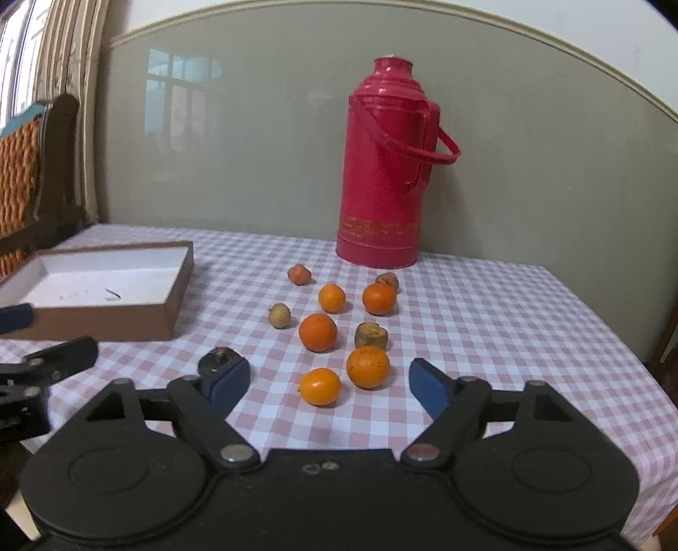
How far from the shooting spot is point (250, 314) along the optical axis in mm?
348

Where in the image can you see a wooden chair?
(38, 169)

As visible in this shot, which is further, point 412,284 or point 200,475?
point 412,284

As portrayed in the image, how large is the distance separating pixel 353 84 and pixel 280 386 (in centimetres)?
53.3

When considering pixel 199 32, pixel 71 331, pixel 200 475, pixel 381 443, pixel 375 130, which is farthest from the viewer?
pixel 199 32

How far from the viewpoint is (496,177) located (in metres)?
0.537

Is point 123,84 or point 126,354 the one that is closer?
point 126,354

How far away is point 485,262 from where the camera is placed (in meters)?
0.574

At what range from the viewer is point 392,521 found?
39 millimetres

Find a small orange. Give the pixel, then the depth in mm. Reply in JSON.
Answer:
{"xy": [321, 387], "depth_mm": 225}

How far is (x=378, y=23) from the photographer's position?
44.3cm

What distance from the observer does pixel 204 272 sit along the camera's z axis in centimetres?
44.1

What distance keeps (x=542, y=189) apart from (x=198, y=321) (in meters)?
0.663

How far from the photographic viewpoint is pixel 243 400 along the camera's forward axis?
0.229m

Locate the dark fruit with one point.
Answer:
(220, 360)

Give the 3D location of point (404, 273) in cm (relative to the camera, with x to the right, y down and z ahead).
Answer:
(11.4, -1.9, 49.1)

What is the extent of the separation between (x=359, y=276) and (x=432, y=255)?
0.653ft

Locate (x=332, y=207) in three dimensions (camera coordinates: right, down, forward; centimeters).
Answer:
(-0.1, -15.4, 60.8)

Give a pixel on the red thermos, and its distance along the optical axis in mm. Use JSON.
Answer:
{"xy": [384, 169], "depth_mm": 436}

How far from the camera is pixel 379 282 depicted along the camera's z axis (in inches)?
14.50

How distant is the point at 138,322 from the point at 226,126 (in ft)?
1.548
